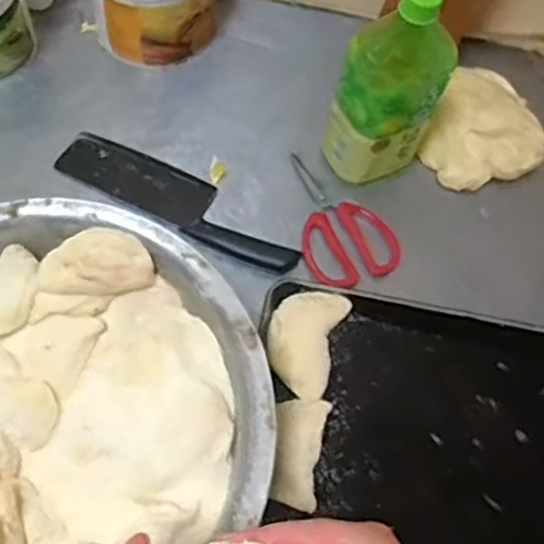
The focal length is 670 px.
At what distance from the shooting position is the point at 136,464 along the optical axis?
524mm

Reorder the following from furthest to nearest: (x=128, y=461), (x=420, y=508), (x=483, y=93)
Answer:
(x=483, y=93)
(x=420, y=508)
(x=128, y=461)

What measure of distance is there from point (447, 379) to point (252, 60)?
428 mm

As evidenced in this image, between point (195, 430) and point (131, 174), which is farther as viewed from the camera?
point (131, 174)

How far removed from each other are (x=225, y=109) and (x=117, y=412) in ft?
1.262

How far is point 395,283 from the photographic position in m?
0.693

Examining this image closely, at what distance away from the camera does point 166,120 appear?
0.753 m

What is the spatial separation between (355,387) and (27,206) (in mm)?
341

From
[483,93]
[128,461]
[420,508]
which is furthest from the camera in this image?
[483,93]

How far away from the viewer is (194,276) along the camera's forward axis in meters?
0.554

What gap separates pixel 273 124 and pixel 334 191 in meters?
0.111

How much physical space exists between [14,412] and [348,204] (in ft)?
1.274

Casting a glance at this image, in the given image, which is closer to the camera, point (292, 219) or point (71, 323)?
point (71, 323)

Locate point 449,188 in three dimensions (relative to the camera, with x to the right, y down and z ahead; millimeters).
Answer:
(189, -91, 747)

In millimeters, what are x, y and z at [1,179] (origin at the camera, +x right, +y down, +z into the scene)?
(-300, -103, 706)

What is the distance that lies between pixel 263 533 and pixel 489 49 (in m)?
0.680

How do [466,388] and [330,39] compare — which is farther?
[330,39]

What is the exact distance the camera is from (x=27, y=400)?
53.2 cm

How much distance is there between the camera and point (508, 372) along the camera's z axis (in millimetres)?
661

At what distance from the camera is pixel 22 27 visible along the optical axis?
70.9 centimetres

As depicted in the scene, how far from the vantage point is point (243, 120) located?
759mm

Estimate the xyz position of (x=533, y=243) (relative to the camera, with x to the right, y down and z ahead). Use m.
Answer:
(0.265, -0.030, 0.724)

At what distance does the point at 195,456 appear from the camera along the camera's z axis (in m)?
0.526
